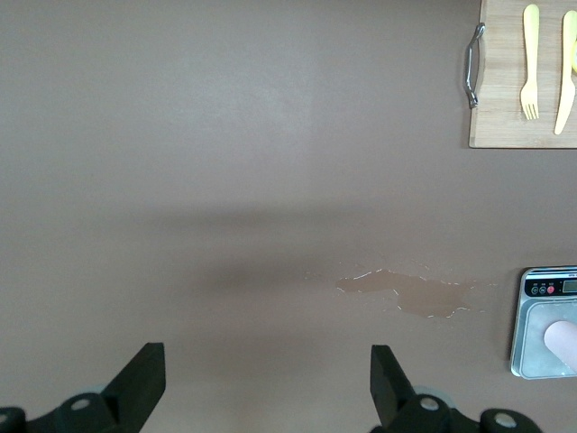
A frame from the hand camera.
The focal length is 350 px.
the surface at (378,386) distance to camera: 13.7 cm.
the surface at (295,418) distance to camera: 61.6 cm.
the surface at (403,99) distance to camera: 52.3 cm.
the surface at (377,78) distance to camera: 51.3 cm.
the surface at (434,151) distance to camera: 54.3 cm.
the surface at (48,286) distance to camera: 52.8 cm.
